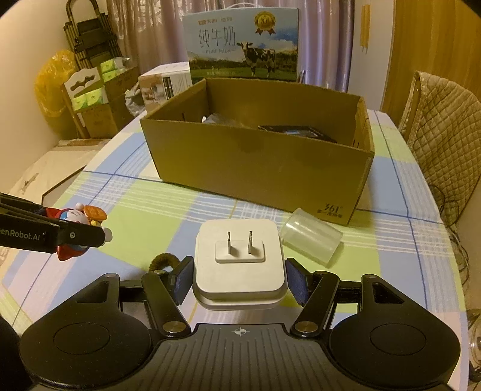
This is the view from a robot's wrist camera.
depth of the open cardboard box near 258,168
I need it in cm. Its depth is about 28.8 cm.
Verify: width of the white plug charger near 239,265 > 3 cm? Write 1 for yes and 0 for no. 1
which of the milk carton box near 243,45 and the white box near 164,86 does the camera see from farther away Farther: the white box
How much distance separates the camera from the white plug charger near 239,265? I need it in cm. It's about 11.8 cm away.
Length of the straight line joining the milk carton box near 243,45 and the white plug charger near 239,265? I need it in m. approx 0.493 m
